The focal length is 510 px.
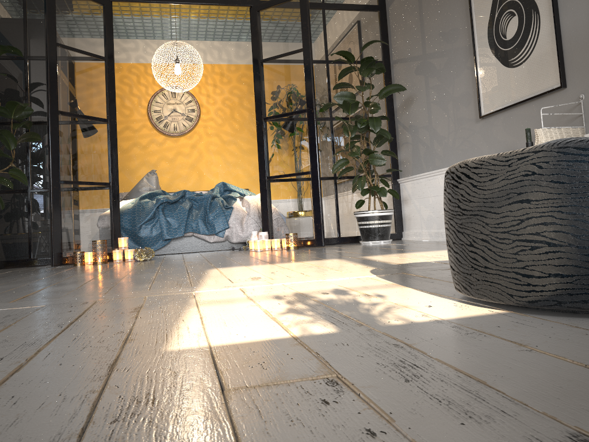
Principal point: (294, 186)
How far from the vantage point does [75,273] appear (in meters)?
3.10

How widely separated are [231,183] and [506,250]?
645 centimetres

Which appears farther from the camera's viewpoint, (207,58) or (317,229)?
(207,58)

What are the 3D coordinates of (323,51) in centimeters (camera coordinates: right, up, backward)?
(29, 132, -501)

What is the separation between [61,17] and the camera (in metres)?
4.13

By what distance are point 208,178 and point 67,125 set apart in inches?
129

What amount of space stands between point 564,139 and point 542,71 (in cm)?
231

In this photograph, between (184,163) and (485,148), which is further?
(184,163)

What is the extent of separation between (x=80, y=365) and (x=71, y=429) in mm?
308

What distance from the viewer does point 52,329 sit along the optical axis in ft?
3.95

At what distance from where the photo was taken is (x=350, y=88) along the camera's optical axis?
5.03 metres

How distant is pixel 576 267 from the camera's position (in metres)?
0.94

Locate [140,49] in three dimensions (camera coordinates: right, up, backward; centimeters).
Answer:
(-218, 194, -722)

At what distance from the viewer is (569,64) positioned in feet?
9.35

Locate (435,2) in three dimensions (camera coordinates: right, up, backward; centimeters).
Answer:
(117, 153, -423)

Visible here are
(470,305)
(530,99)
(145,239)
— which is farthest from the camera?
(145,239)

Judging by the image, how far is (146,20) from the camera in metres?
6.60

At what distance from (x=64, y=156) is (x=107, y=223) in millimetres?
658

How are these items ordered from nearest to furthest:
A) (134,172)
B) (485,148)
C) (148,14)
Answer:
(485,148)
(148,14)
(134,172)

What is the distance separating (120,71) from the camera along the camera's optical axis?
23.4 ft

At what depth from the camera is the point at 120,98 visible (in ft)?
23.3

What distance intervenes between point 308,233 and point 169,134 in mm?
3480

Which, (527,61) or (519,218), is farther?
(527,61)
